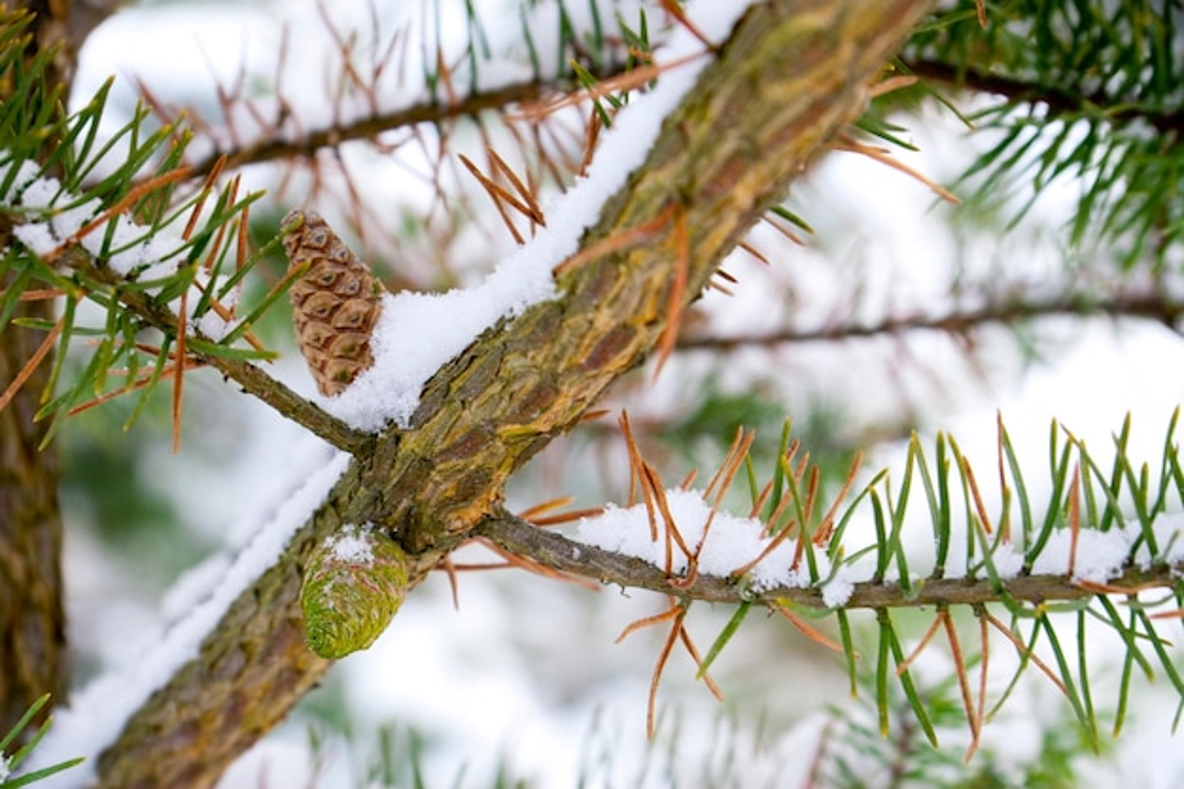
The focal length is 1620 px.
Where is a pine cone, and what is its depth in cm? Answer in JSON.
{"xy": [330, 301], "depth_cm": 39.3}
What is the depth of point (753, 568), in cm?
38.6
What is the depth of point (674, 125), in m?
0.33
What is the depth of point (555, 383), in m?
0.36
